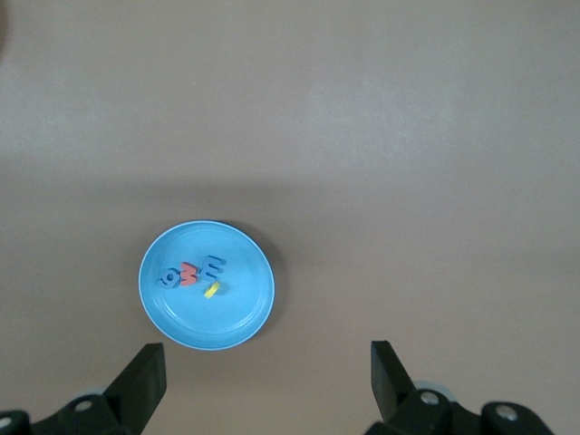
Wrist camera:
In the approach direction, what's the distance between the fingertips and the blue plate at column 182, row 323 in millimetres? 358
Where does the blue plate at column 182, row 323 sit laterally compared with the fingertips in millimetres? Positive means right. -153
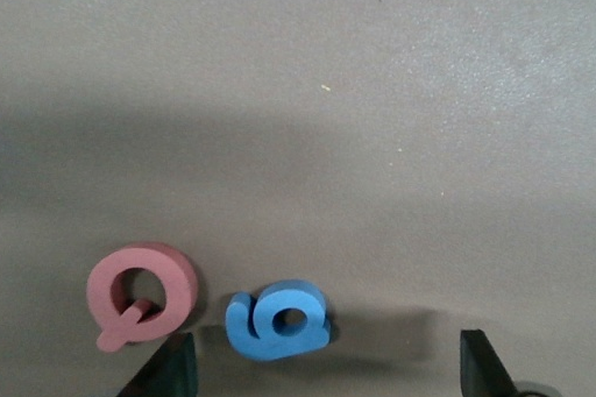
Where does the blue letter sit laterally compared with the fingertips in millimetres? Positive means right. -17
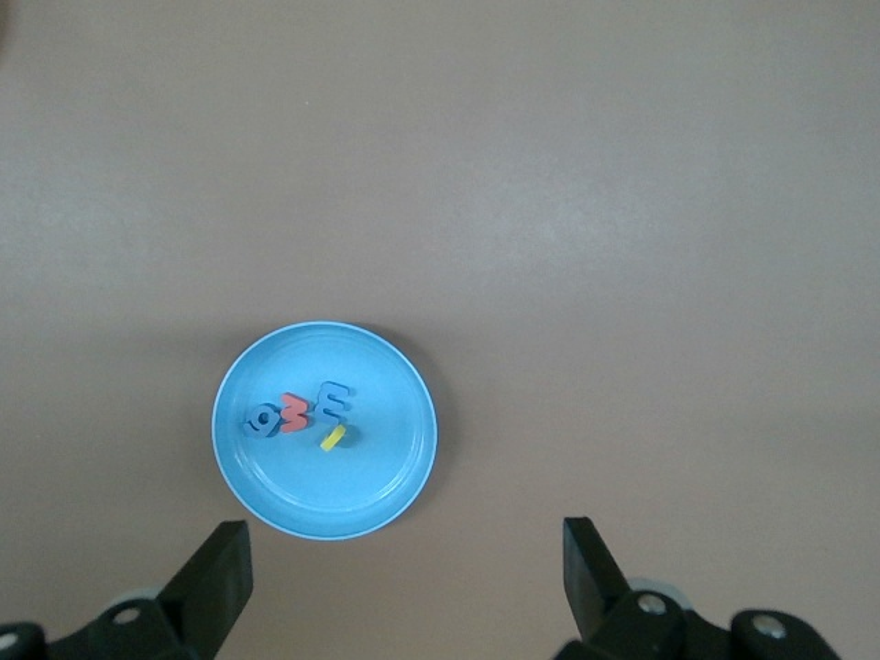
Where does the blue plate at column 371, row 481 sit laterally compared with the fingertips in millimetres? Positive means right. -51
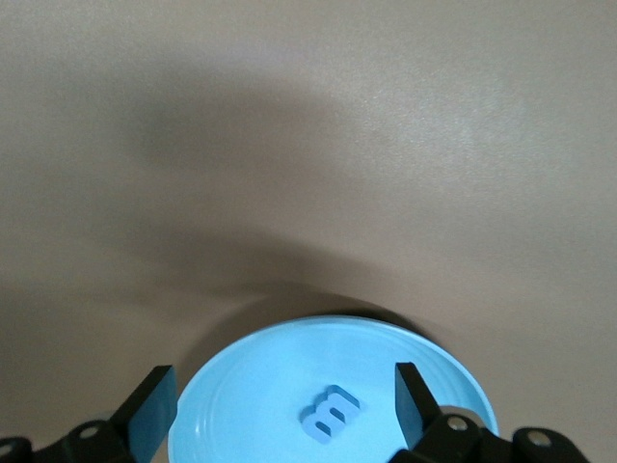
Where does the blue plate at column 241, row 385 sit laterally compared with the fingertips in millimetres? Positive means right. -31
